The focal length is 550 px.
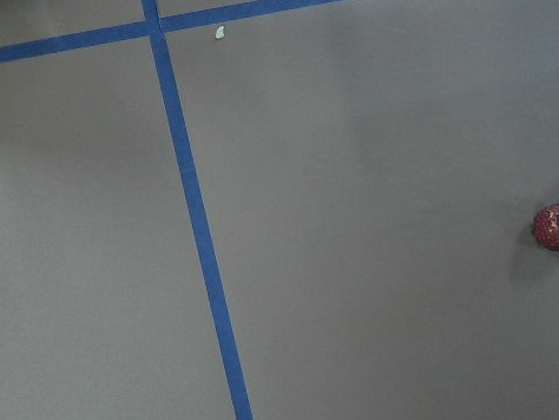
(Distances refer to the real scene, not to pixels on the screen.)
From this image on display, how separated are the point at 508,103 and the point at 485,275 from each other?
116 mm

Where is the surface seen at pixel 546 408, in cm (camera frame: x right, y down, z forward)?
(17.3, 12.9, 35.5)

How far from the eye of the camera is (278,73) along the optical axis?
35.0cm

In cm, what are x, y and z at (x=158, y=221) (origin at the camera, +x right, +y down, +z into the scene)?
(-7.4, 0.7, 33.6)

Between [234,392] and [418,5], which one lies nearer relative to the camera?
[234,392]

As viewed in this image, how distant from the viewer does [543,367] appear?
0.357 m

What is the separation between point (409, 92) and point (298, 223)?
0.113m

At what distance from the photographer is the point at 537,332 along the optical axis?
358 millimetres

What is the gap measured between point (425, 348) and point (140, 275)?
0.184 m

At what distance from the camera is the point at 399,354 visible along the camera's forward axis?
34.7 cm

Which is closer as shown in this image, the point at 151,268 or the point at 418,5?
the point at 151,268

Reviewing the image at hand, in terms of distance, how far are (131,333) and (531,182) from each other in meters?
0.274

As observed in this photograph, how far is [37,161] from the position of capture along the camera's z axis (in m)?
0.331

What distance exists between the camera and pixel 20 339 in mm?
323

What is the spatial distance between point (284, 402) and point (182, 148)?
6.67 inches

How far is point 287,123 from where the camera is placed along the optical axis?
0.349 m

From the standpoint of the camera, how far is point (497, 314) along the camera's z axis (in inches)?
14.01

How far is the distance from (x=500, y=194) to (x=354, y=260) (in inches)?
4.25

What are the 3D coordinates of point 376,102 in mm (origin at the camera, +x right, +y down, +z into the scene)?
(63, -70, 356)

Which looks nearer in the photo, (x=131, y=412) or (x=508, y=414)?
(x=131, y=412)

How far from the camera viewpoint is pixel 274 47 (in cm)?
35.1
